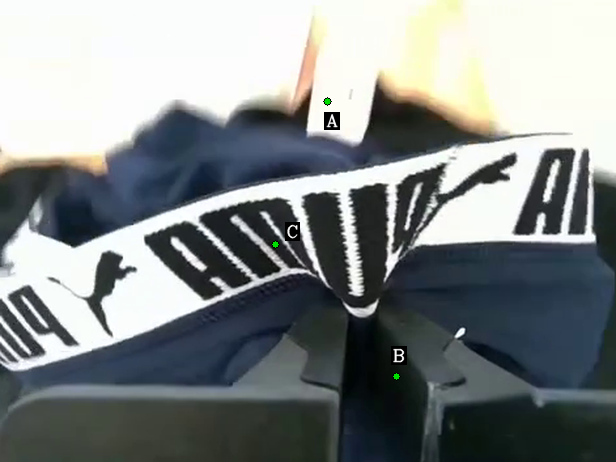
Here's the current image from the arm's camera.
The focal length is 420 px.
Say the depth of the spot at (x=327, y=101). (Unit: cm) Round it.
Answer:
~25 cm
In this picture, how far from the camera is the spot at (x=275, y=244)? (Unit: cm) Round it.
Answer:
~9 cm
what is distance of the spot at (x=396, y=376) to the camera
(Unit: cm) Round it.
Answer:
~7 cm
